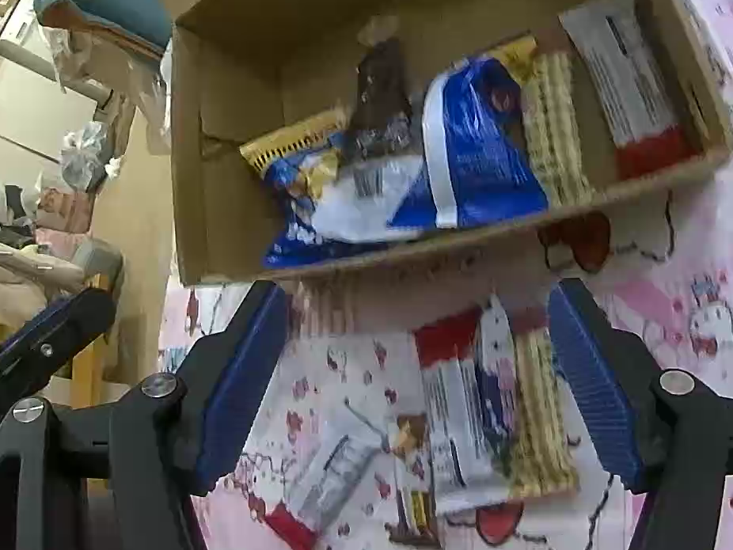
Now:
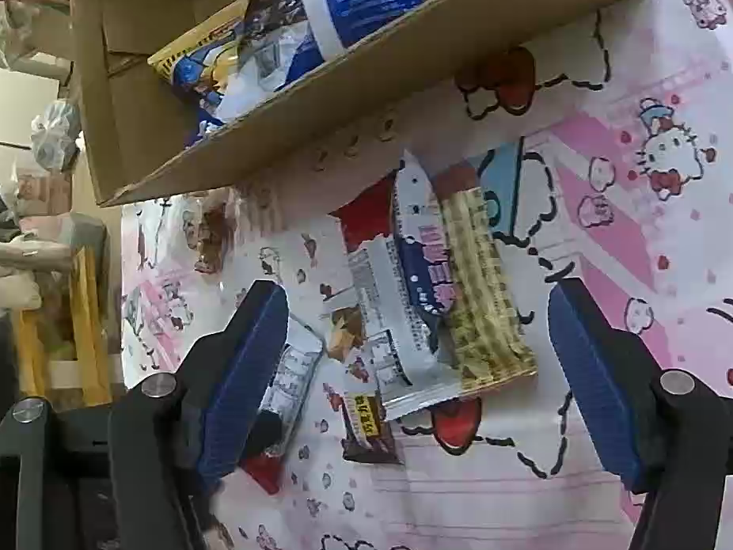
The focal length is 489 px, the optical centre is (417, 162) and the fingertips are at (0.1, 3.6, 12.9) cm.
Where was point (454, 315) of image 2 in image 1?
[515, 435]
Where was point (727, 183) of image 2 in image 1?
out of view
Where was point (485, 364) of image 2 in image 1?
[535, 476]
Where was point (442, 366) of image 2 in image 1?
[496, 475]
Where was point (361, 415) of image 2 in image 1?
[414, 507]
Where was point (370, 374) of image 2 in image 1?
[426, 473]
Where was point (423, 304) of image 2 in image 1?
[494, 426]
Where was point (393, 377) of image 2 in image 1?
[450, 479]
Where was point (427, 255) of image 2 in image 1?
[501, 385]
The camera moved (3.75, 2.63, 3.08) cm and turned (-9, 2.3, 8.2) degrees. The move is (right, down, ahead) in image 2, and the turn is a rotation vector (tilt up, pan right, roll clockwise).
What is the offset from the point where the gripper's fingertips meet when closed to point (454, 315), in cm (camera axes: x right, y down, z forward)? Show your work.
Match in image 1: (515, 435)
Lens distortion: too large to triangulate
Depth ≈ 18.6 cm
Right of the camera ≈ 1.5 cm
Down from the camera ≈ 6.0 cm
Offset = (right, down, depth) − fingertips = (1.5, 6.0, 18.6) − (0.1, 3.6, 12.9) = (1.4, 2.4, 5.7) cm
Is that point where the fingertips would close? no
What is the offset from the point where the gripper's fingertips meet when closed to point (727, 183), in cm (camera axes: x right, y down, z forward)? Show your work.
Match in image 1: out of view, so can't triangulate
Depth ≈ 14.5 cm
Right of the camera ≈ 10.7 cm
Down from the camera ≈ 0.7 cm
Offset = (right, down, depth) − fingertips = (10.7, 0.7, 14.5) − (0.1, 3.6, 12.9) = (10.6, -2.9, 1.6) cm
Is that point where the fingertips would close? no
